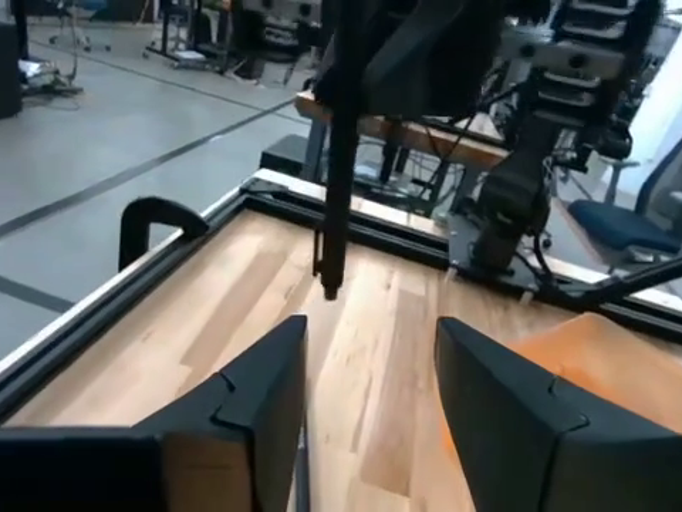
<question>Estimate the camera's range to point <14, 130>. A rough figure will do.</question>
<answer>approx. 118in</answer>
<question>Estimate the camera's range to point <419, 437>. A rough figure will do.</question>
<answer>approx. 15in</answer>
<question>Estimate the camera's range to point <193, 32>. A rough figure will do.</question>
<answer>approx. 234in</answer>
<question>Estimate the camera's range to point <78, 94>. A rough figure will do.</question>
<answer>approx. 156in</answer>
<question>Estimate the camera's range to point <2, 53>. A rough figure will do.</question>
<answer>approx. 117in</answer>
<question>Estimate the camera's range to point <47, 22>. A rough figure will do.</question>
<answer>approx. 203in</answer>
